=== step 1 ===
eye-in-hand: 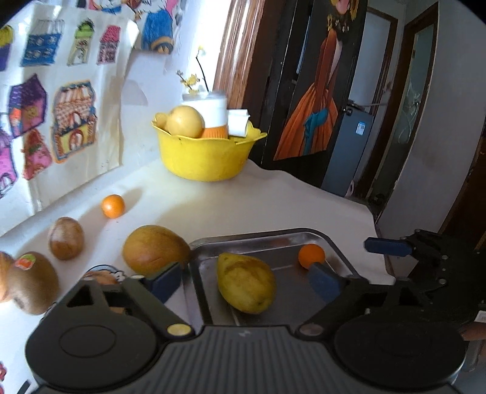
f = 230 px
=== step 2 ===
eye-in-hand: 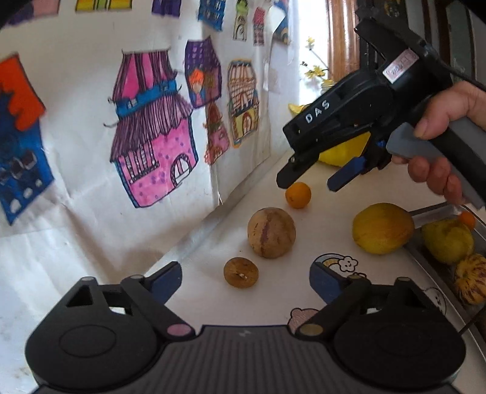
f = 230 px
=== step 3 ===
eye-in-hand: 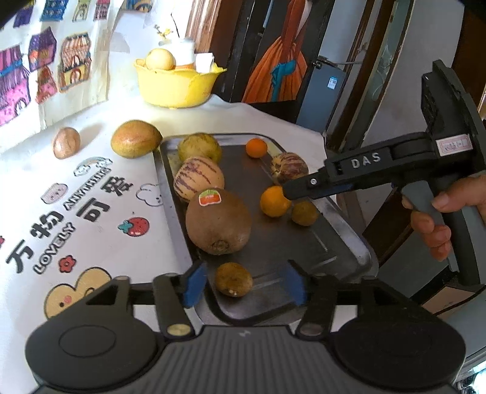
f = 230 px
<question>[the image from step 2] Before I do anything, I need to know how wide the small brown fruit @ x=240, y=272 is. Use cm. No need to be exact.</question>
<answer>3</answer>
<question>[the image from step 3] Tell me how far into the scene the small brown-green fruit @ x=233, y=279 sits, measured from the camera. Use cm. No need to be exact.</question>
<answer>16</answer>
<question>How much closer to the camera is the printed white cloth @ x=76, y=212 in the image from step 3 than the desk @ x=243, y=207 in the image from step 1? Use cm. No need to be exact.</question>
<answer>18</answer>
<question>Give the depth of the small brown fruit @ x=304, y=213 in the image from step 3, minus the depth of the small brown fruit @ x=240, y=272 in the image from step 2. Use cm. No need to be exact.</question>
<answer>7</answer>
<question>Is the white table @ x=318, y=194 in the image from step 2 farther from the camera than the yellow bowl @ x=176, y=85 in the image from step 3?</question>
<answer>No</answer>
